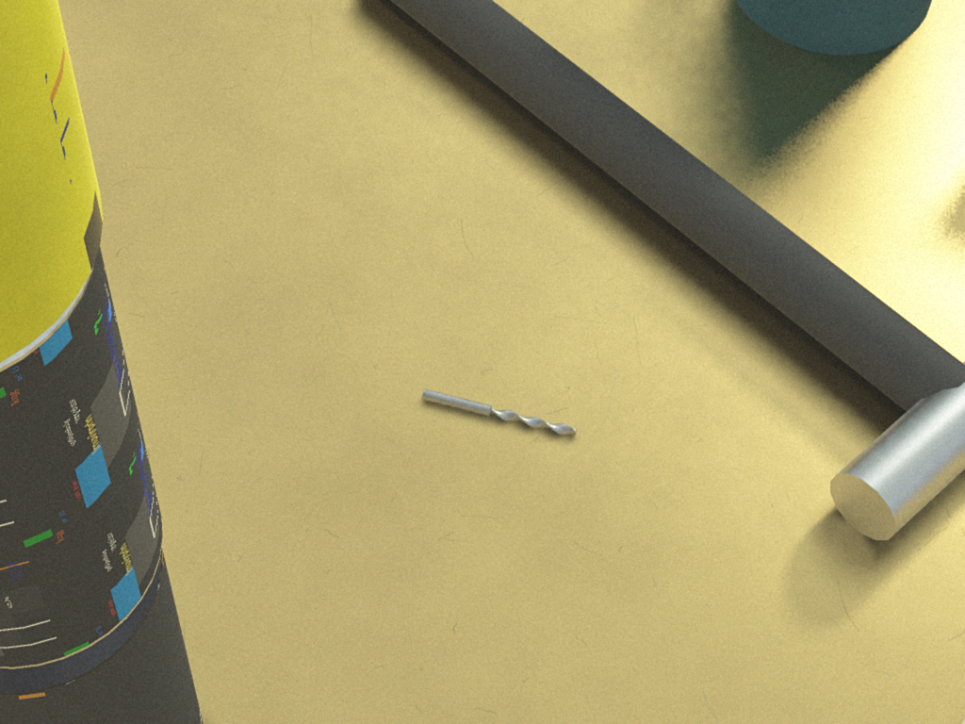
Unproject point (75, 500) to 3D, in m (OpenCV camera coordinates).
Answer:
(-0.085, 0.029, 0.371)

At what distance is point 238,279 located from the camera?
2.096 ft

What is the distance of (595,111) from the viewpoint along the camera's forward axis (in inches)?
25.91

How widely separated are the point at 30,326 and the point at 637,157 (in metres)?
0.368

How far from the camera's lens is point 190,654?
0.554 meters

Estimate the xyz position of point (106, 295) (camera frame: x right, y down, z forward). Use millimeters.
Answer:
(-75, -13, 354)

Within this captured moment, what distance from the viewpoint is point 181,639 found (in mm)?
479

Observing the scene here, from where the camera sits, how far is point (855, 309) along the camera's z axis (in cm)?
60.9

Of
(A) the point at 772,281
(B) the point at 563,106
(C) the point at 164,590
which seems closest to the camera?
(C) the point at 164,590

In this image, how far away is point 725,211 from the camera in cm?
63.2

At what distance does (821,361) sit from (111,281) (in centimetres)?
25.4

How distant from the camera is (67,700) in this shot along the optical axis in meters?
0.429

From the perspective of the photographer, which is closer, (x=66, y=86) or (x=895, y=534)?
(x=66, y=86)

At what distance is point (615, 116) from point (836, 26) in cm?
10.9

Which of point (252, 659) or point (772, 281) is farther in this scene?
point (772, 281)

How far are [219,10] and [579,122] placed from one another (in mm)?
161

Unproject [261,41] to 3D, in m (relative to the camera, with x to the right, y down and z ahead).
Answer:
(-0.088, -0.127, 0.707)

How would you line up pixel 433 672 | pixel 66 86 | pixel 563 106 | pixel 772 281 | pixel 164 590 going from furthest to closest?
pixel 563 106, pixel 772 281, pixel 433 672, pixel 164 590, pixel 66 86

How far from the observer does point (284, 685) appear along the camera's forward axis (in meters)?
0.550

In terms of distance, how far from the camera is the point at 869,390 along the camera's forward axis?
24.42 inches

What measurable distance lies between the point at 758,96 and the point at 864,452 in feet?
0.585
